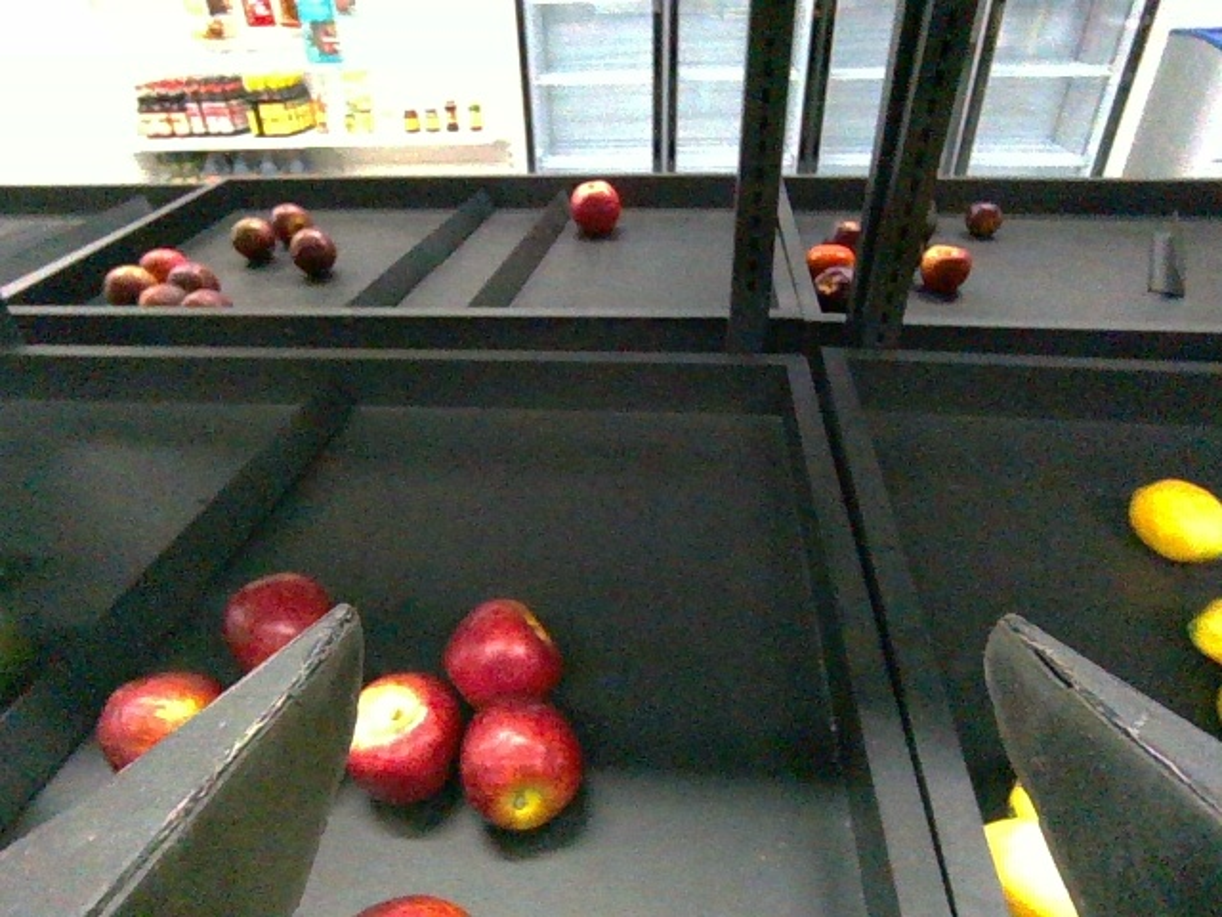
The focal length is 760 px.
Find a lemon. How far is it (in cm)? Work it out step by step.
Pixel: (1173, 514)
Edge pixels: (1175, 480), (1175, 560)
Apparent size = 560 - 480 = 80 px
True size: about 7.2 cm
Depth = focal length * true size / apparent size = 760 * 7.2 / 80 = 68.4 cm
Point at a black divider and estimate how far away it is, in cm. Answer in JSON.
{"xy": [388, 291], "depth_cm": 119.4}
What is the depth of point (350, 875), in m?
0.455
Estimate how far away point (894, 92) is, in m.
0.777
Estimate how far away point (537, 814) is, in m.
0.462
